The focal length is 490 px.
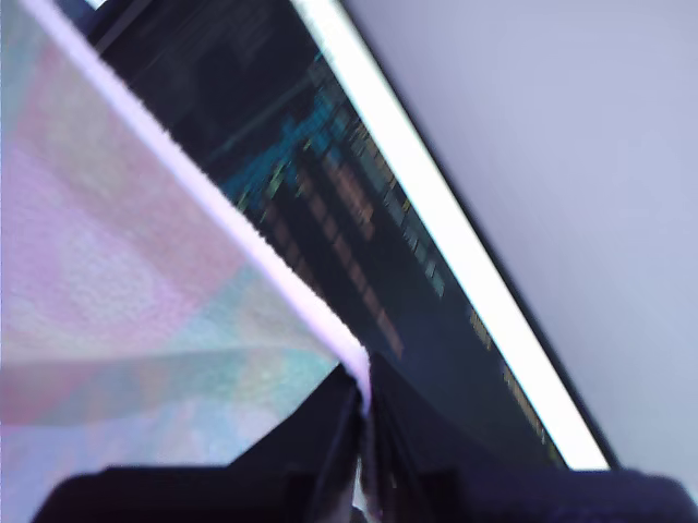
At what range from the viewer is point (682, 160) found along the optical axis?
11.20 inches

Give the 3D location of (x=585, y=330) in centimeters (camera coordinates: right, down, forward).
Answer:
(14.2, 4.1, 30.8)

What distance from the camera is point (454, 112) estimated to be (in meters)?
0.303

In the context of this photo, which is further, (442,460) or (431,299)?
(431,299)

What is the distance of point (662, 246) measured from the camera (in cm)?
29.2

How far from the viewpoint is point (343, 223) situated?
314 millimetres

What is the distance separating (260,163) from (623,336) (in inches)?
10.05

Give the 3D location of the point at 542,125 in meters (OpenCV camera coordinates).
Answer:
(0.113, -0.084, 0.301)

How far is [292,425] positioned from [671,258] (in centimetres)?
28.3

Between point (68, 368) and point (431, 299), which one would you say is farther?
point (431, 299)

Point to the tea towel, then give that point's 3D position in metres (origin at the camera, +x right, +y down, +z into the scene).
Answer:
(132, 295), at (-0.074, 0.010, 0.164)

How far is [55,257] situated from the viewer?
0.551 feet

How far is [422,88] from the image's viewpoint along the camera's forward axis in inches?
12.01

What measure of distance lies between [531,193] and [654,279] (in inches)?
3.46

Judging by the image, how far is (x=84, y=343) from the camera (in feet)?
0.553

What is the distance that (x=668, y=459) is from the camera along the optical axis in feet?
0.980

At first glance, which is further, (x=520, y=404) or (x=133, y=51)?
(x=133, y=51)

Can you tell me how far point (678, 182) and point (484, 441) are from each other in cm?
18.9
